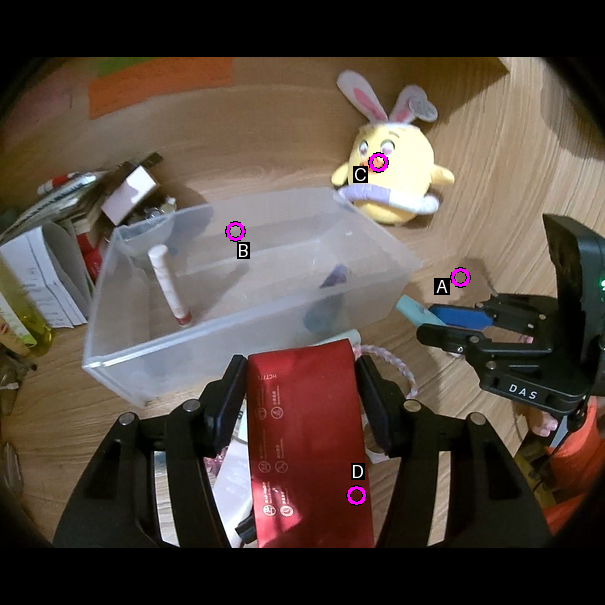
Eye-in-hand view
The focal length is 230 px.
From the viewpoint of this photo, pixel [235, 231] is 26 centimetres away.
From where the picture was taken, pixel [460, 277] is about 30 centimetres away.
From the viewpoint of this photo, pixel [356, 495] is 7 centimetres away.
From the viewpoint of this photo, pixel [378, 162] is 29 centimetres away.
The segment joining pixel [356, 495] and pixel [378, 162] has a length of 37 centimetres.
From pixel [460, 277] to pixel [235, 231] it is 33 centimetres.
